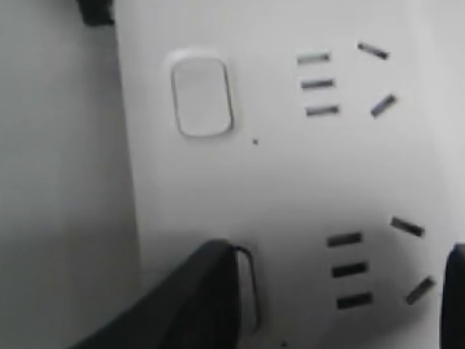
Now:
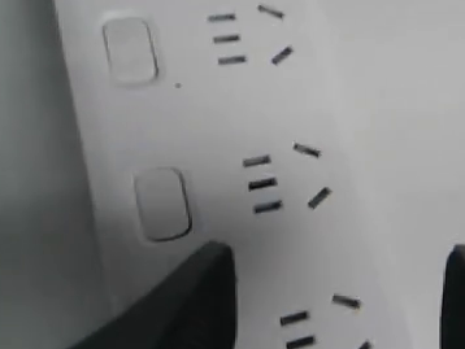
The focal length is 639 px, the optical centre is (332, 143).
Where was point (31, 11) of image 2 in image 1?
[107, 183]
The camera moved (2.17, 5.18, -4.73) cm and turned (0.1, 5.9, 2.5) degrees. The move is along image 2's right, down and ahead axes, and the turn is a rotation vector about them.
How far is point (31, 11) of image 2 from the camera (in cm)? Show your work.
Same point in image 1: (107, 183)
Lens distortion: small
Corrected for the turn = (107, 183) rotated by (-0.1, -5.9, -2.5) degrees = (32, 198)
Disparity in y = 198 - 11 = 187 px
Pixels from centre = 198 - 143 = 55 px
Depth = (focal length * move down - pixels from centre * move ahead) / disparity = (639 * 5.18 - 55 * (-4.73)) / 187 = (3310.02 - (-260.15)) / 187 = 3570.17 / 187 = 19.1 cm
